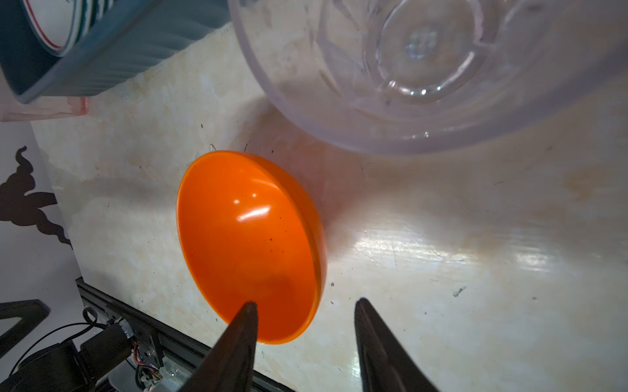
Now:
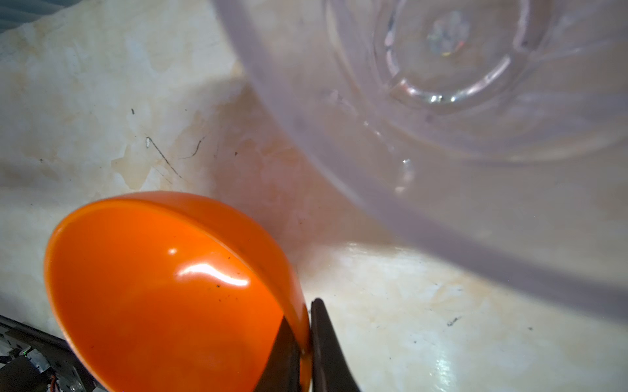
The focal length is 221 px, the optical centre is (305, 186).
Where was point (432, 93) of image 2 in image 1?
[418, 88]
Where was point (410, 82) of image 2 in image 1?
[399, 83]
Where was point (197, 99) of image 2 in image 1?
[245, 112]
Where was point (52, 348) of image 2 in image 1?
[136, 320]
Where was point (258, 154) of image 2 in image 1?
[288, 150]
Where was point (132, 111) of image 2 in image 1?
[201, 125]
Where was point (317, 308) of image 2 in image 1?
on the gripper
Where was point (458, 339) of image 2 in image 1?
[465, 310]
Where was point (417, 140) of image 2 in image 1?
[410, 128]
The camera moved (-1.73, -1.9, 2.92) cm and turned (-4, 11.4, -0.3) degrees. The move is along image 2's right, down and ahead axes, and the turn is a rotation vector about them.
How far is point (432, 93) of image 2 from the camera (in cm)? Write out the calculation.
Match in image 1: (418, 88)
Lens distortion: small, but non-square pixels can throw off triangulation
Depth ≈ 9.2 cm
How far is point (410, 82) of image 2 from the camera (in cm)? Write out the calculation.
Match in image 1: (399, 83)
Lens distortion: small, but non-square pixels can throw off triangulation
Depth ≈ 9.4 cm
